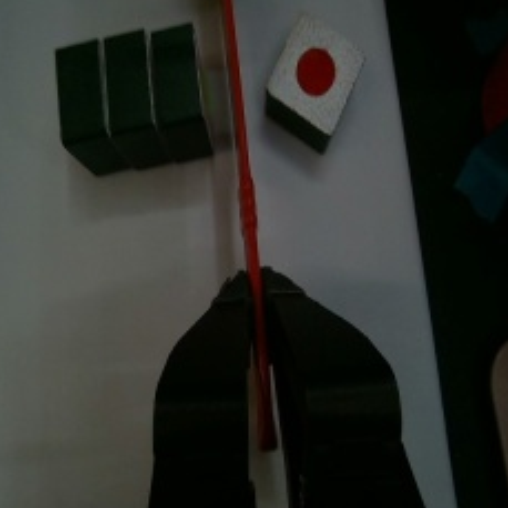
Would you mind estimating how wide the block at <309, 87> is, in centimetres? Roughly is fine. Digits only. 4
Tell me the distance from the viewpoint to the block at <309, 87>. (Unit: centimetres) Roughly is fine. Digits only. 17
